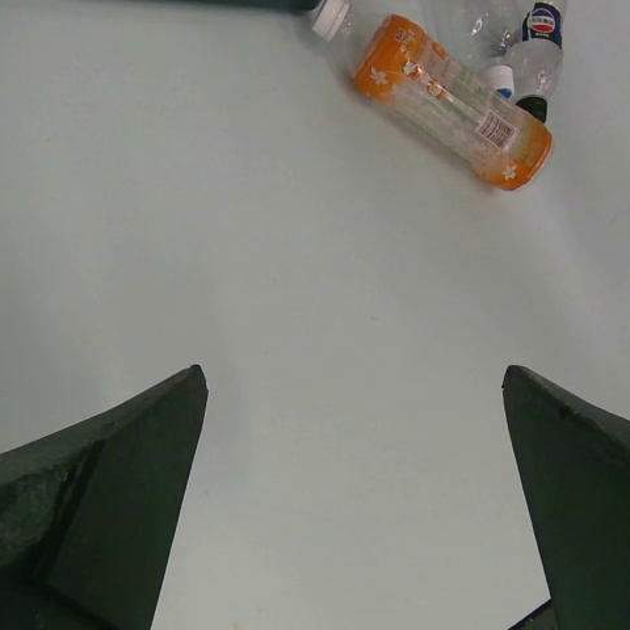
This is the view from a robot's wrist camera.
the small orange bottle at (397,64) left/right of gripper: right
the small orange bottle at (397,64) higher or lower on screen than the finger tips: higher
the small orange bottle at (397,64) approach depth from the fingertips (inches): 12.1
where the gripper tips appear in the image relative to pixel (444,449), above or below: above
